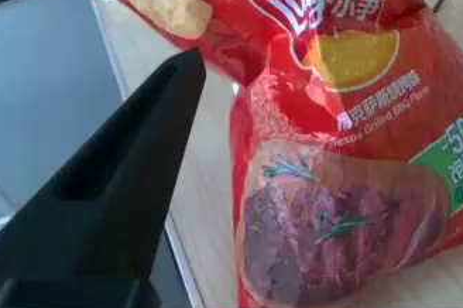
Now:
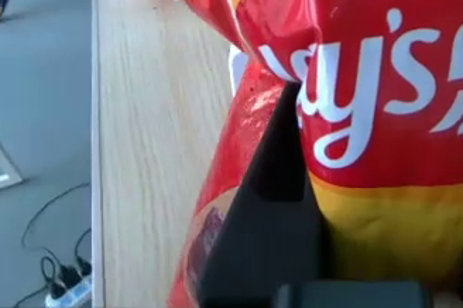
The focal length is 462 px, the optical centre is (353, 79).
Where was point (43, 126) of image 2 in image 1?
[39, 162]
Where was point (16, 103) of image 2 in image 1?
[8, 144]
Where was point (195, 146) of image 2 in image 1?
[222, 121]
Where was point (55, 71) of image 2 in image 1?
[43, 108]
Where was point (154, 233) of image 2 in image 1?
[204, 187]
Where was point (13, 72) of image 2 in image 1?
[0, 115]
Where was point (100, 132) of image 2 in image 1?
hidden
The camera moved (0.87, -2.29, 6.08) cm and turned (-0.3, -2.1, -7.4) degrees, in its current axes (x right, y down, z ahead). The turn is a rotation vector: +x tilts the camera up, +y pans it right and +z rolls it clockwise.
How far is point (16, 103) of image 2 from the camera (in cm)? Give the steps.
Same point in image 1: (8, 144)
Lens distortion: too large to triangulate
Depth ≈ 189.4 cm
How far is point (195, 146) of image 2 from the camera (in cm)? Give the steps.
Same point in image 1: (222, 121)
Lens distortion: small
With the camera's turn undone = (222, 121) rotated by (0.3, 2.1, 7.4) degrees = (236, 102)
Parallax in y = 102 − 146 = -44 px
Pixels from centre = 102 − 79 = 23 px
Depth = (focal length × move down − pixels from centre × move ahead) / parallax = (462 × (-2.29) − 23 × 6.08) / (-44) = (-1057.98 − 139.84) / (-44) = -1197.82 / (-44) = 27.2 cm
